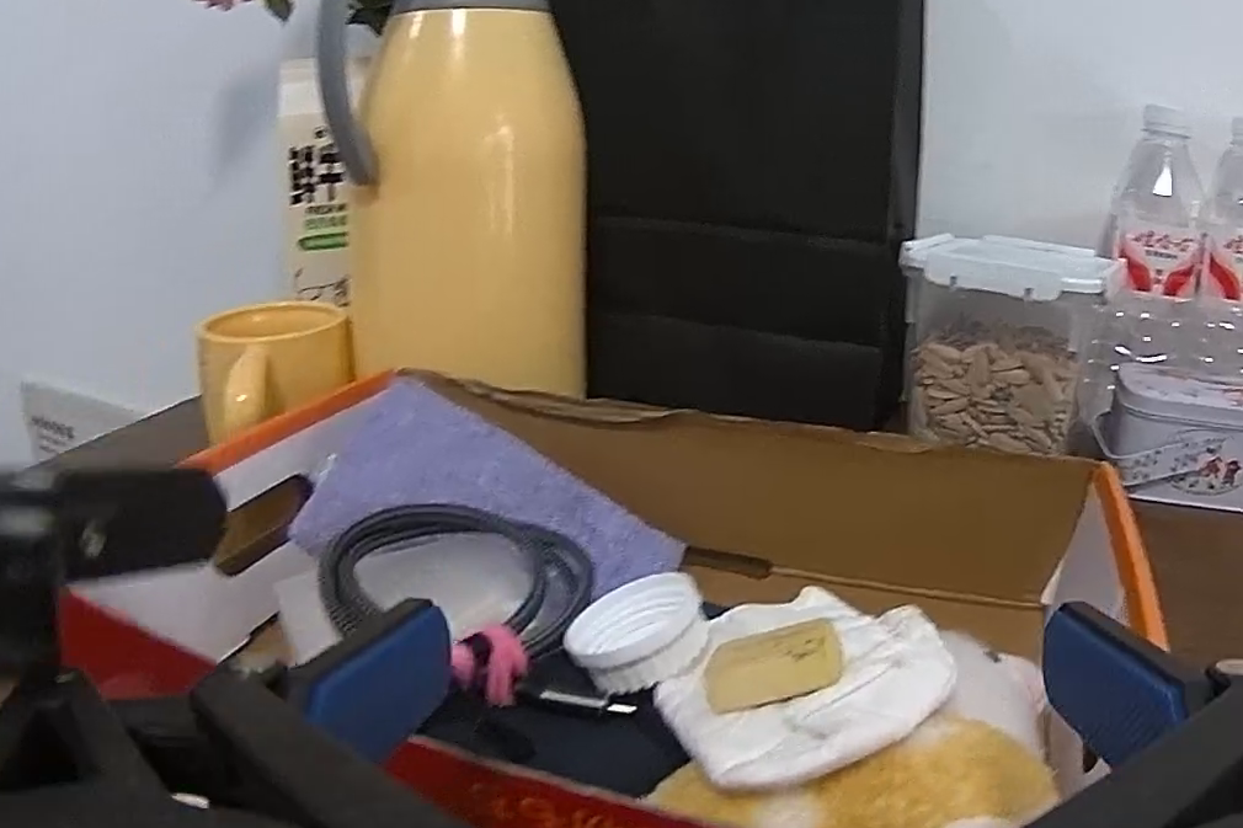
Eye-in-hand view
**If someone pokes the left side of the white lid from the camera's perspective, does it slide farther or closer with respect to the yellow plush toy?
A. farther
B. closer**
B. closer

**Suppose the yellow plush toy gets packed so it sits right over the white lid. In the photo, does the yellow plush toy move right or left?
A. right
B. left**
B. left

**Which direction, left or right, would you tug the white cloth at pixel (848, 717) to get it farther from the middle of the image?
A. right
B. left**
A. right

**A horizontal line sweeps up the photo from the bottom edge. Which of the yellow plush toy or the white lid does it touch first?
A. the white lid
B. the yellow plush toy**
B. the yellow plush toy

